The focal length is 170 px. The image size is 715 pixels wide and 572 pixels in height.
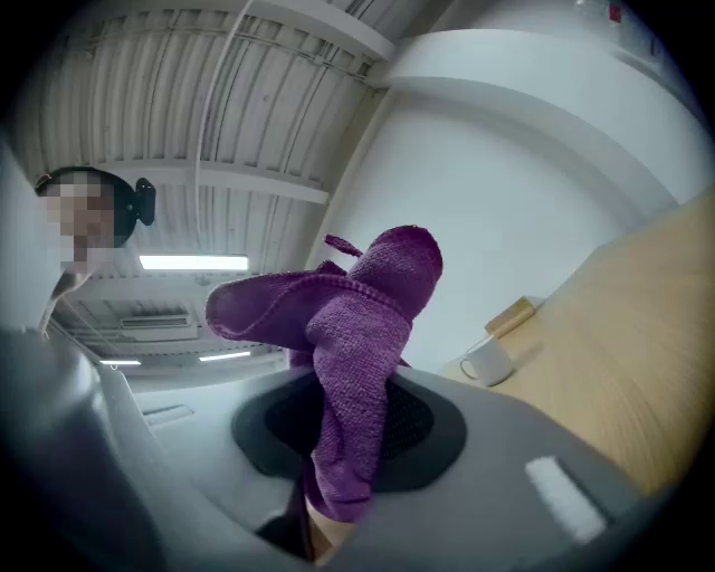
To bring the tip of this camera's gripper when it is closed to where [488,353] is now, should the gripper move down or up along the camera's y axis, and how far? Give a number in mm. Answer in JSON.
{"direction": "down", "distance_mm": 112}

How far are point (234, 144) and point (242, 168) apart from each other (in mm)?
265

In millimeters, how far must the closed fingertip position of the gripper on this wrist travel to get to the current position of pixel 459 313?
1000

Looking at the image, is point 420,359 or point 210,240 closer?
point 420,359

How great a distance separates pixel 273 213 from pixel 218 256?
876 mm

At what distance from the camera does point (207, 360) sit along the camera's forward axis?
9.859 ft

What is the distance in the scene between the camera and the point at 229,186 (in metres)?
1.25

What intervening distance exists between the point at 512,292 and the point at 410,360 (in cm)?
81.4

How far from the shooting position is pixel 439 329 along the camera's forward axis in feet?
3.25

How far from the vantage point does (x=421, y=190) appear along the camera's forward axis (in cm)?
105.8

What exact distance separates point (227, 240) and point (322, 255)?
134.4 centimetres

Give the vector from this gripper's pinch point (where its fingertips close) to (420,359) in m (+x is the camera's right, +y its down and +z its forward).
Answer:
(0.455, 0.493, 0.990)

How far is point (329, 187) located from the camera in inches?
69.50

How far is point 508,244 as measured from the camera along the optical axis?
0.68 meters

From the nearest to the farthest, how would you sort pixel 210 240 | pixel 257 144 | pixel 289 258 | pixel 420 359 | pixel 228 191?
pixel 420 359 → pixel 257 144 → pixel 228 191 → pixel 210 240 → pixel 289 258

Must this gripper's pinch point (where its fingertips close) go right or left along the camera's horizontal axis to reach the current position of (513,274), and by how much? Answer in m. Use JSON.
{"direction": "right", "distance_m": 0.783}

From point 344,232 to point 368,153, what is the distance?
852mm

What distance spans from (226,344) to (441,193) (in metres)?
4.86

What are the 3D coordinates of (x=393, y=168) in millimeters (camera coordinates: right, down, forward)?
(301, -939, 1226)

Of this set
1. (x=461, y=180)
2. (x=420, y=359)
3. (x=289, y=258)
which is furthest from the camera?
(x=289, y=258)

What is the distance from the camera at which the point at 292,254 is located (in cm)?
267.4

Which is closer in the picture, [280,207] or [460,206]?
[460,206]

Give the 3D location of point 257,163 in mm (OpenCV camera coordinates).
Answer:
(-1055, -1255, 1425)

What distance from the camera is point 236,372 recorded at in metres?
3.51

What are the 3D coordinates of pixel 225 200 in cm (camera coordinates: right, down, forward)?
(-152.0, -93.9, 154.7)

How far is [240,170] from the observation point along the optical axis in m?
1.26

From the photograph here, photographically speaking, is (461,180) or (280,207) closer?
(461,180)
